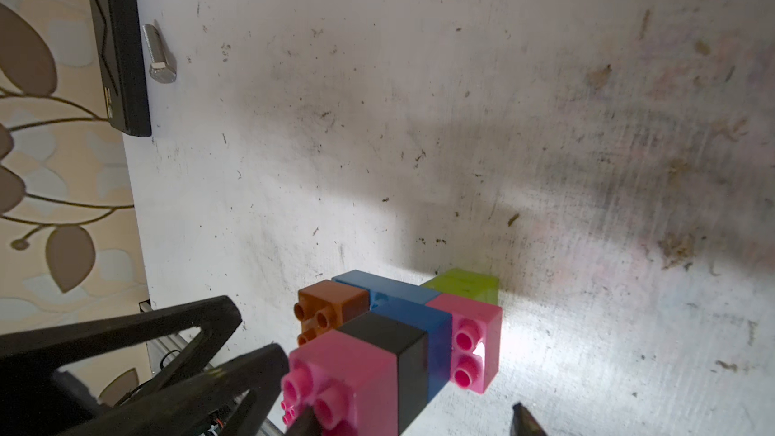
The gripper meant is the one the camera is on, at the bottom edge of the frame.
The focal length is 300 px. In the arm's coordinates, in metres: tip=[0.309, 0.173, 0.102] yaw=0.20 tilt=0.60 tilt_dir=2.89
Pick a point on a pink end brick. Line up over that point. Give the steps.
Pink end brick: at (478, 317)
Spot straight below the gripper: (474, 357)
Gap right in the picture ~ 0.000 m
Gap up in the picture ~ 0.016 m
Picture right, in the arm's axes = (cos(yaw), sin(yaw)) = (cos(0.20), sin(0.20)) = (0.980, 0.199)
Picture up, in the arm's axes = (-sin(yaw), cos(yaw)) = (-0.199, 0.980)
Move = gap right * picture right + gap up * picture up = 0.000 * (0.980, 0.199) + 0.016 * (-0.199, 0.980) = (-0.003, 0.016) m
Goal = tip + move = (0.309, 0.173) + (-0.003, 0.016) = (0.306, 0.189) m
Length of the move = sqrt((-0.003)**2 + 0.016**2) = 0.016 m
Lined up before moving (within 0.02 m)? 0.016 < 0.02, so yes
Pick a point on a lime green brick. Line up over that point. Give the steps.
Lime green brick: at (462, 283)
Spot straight below the gripper: (474, 357)
Gap right in the picture ~ -0.023 m
Gap up in the picture ~ 0.018 m
Picture right, in the arm's axes = (cos(yaw), sin(yaw)) = (cos(0.20), sin(0.20)) = (0.980, 0.199)
Picture up, in the arm's axes = (-sin(yaw), cos(yaw)) = (-0.199, 0.980)
Move = gap right * picture right + gap up * picture up = -0.023 * (0.980, 0.199) + 0.018 * (-0.199, 0.980) = (-0.026, 0.013) m
Goal = tip + move = (0.309, 0.173) + (-0.026, 0.013) = (0.283, 0.186) m
Length of the move = sqrt((-0.026)**2 + 0.013**2) = 0.029 m
Lined up before moving (within 0.02 m)? 0.029 >= 0.02, so no
